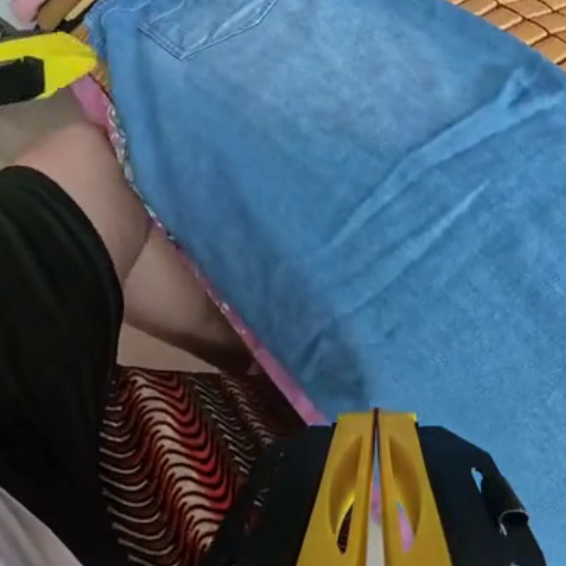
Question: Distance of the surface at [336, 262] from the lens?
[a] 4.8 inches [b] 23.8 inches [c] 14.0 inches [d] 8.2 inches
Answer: d

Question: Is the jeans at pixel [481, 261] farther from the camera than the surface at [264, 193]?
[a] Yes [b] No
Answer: b

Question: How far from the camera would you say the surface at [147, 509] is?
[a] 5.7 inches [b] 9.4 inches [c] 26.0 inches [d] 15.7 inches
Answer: b

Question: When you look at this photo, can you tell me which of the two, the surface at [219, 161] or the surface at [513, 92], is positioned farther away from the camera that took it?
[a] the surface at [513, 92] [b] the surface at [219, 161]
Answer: b

